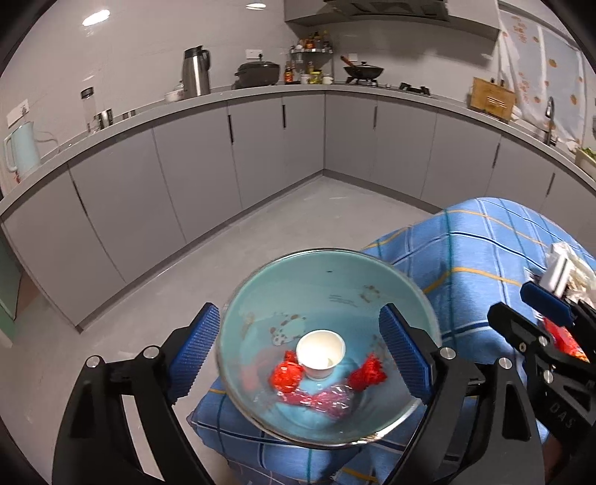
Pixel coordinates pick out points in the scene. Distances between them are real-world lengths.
What's the straight distance from the point at 407,194 over to the point at 247,59? No need to be exact.
~164 centimeters

Depth check: is the point at 448,196 in front of the point at 407,194 from the camera's point of view? Answer yes or no.
yes

Estimate depth: the point at 403,68. No need to be exact.
~135 centimeters

Estimate the distance that separates the point at 201,88 and the point at 448,196. No need to be exact.
~156 centimeters

Verify: the point at 306,197 has smaller depth from the camera than the point at 201,88. Answer yes or no.
no

How distant is the point at 306,197 from the point at 403,68? No need to be exact.
~142 centimeters

